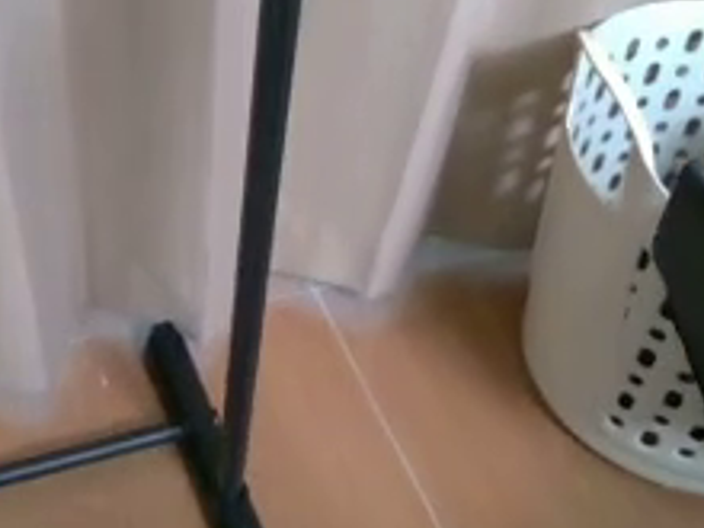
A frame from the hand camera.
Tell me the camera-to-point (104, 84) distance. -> Roughly 80.5 centimetres.
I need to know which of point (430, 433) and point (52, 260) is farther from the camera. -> Probably point (430, 433).
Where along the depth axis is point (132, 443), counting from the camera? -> That's 93.1 centimetres.
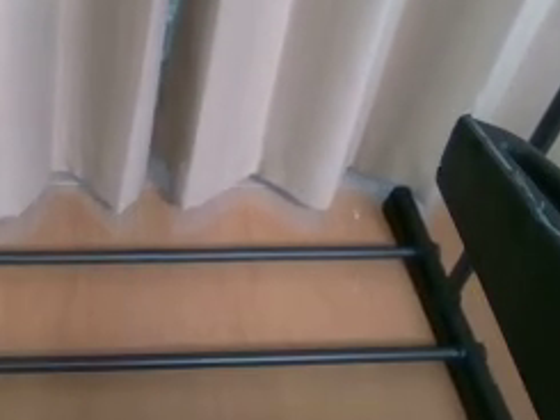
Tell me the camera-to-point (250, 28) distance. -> Roughly 87.7 centimetres.
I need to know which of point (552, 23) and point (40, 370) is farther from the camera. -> Probably point (552, 23).
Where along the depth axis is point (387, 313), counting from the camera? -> That's 104.5 centimetres.
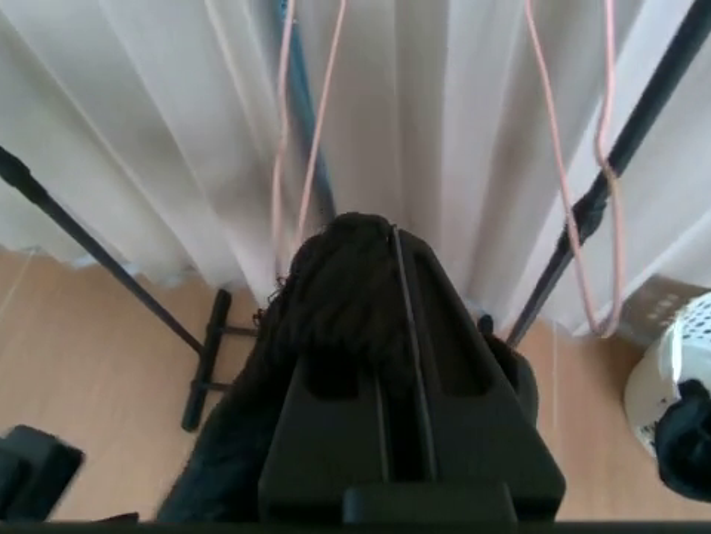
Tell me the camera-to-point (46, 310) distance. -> Roughly 147.7 centimetres.
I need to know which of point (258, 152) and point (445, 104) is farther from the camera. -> Probably point (258, 152).
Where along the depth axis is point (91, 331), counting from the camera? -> That's 142.3 centimetres.
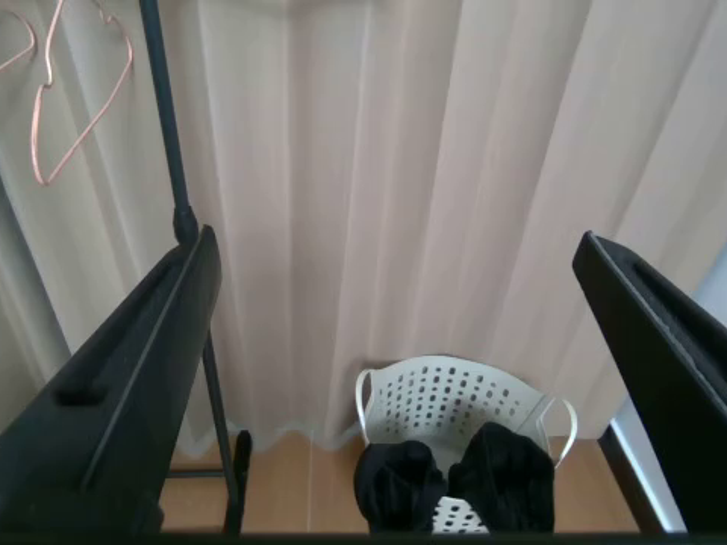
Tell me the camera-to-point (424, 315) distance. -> Roughly 108.0 centimetres.
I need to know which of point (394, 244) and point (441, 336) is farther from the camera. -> Probably point (441, 336).
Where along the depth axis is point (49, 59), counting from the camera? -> That's 68.9 centimetres.
